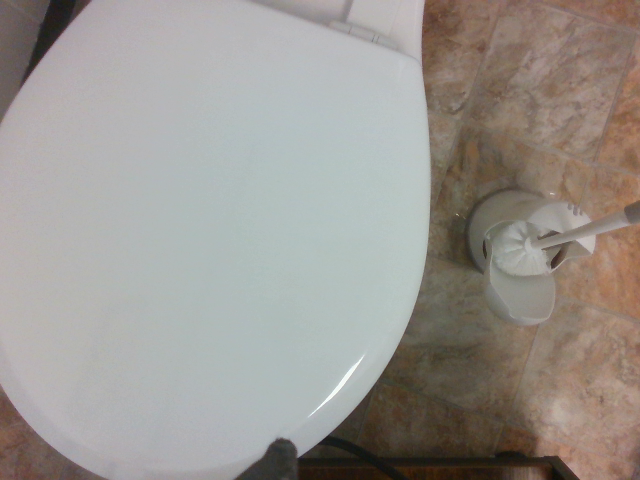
Distance of the spot at pixel <215, 452> from the lens?
17.5 inches
How far is the spot at pixel <263, 424> from me, looking through this camera?
17.5 inches
Tell me the distance from the viewpoint to the spot at pixel <217, 454>.
17.5 inches
Tell me the distance from the camera to the spot at pixel <288, 418>.
17.5 inches
How far back from the lens is the spot at pixel <128, 429>?
17.6 inches
